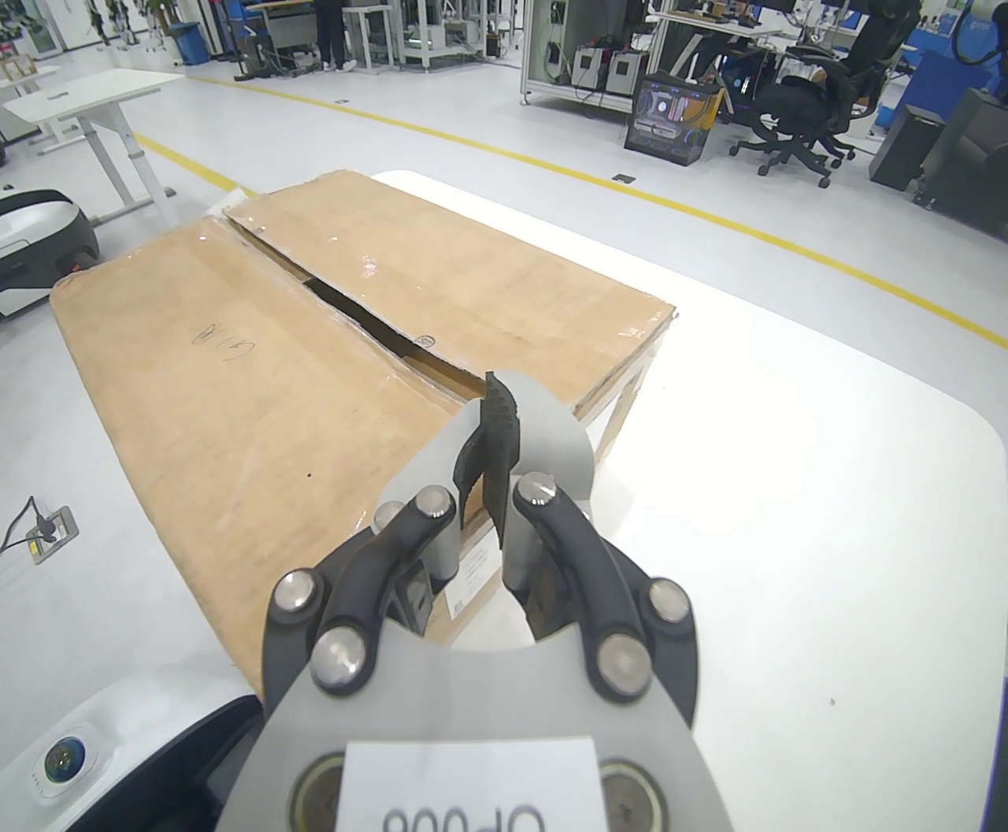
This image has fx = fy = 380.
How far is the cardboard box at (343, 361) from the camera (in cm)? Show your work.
Real size ≈ 23.3 cm
Edges: (139, 498), (523, 242)
Apparent size = √((523 − 139)² + (498 − 242)²) = 462 px
Depth = focal length × real size / apparent size = 380 × 23.3 / 462 = 19.2 cm
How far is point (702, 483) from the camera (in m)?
0.32
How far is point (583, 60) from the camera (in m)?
2.83
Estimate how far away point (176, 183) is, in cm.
204.4
